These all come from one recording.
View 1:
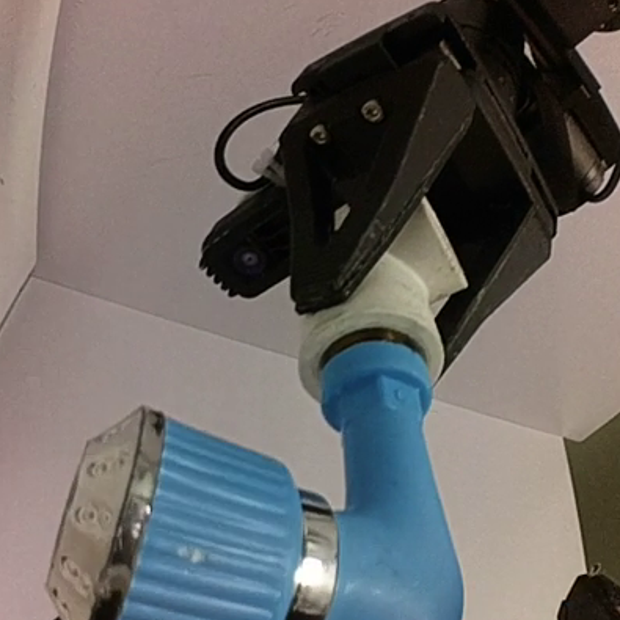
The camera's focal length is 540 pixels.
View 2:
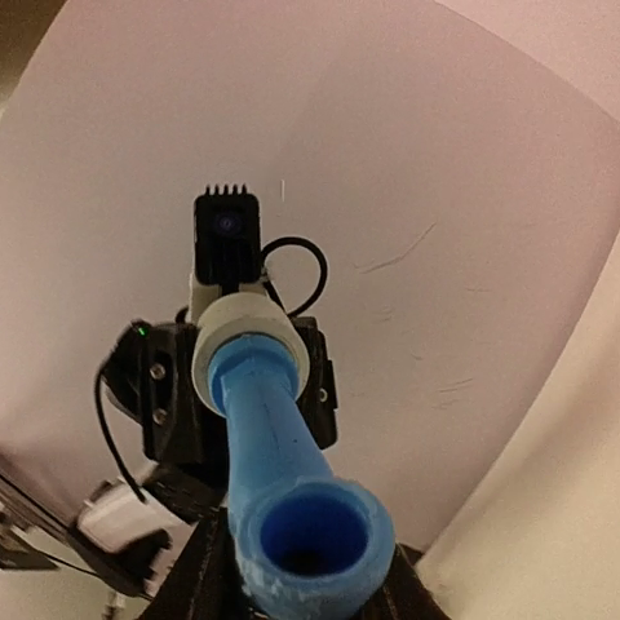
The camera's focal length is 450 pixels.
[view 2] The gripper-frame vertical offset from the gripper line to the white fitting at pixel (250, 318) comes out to 2.6 cm up.
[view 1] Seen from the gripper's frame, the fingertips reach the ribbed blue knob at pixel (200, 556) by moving 2.1 cm left, 3.6 cm up and 1.7 cm back.
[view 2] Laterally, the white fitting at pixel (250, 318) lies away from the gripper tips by 1.4 cm left.
